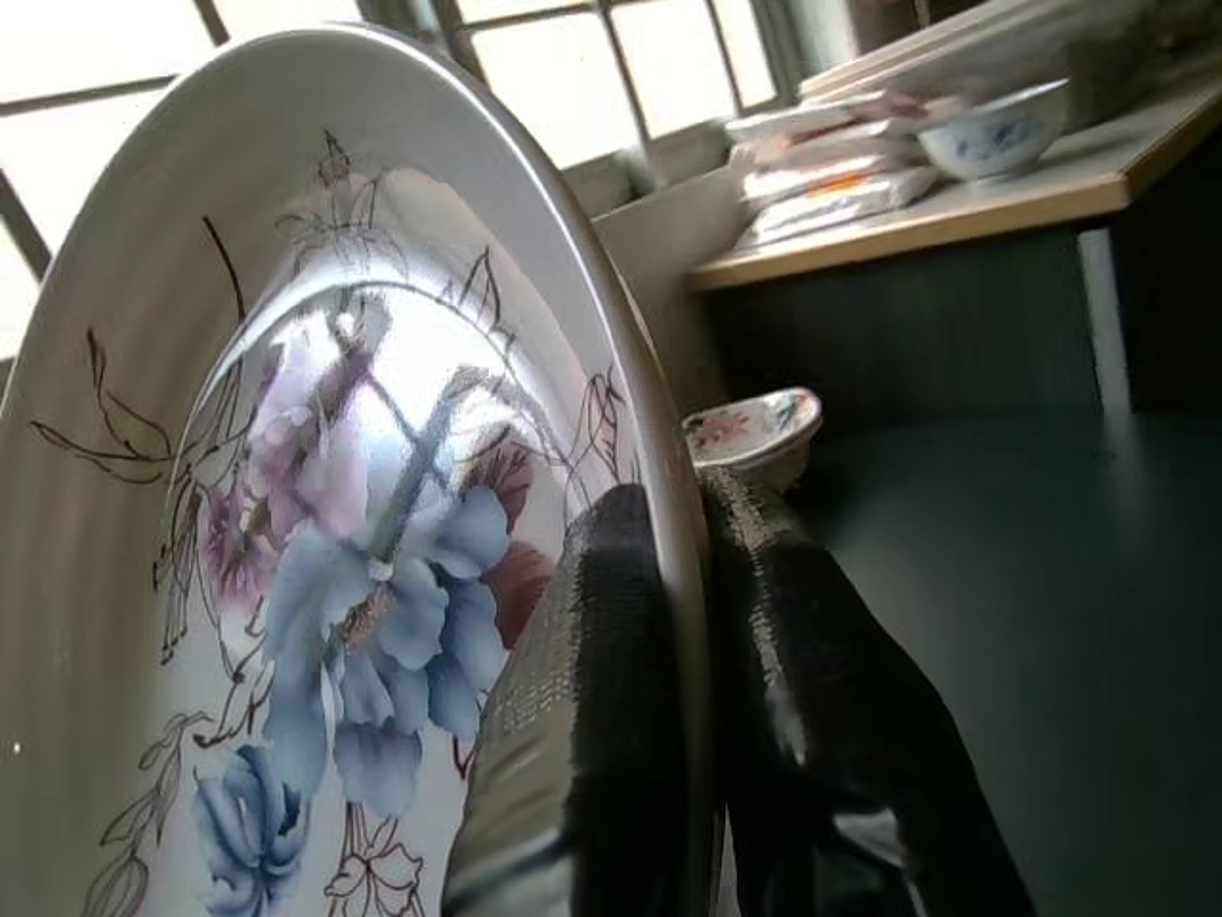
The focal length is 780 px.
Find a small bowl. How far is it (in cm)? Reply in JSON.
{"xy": [995, 138], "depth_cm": 61.2}
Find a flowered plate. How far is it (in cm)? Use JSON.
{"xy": [333, 373], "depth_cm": 14.9}
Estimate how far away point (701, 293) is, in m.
0.833
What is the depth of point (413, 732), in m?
0.127
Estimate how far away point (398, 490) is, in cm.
13.5
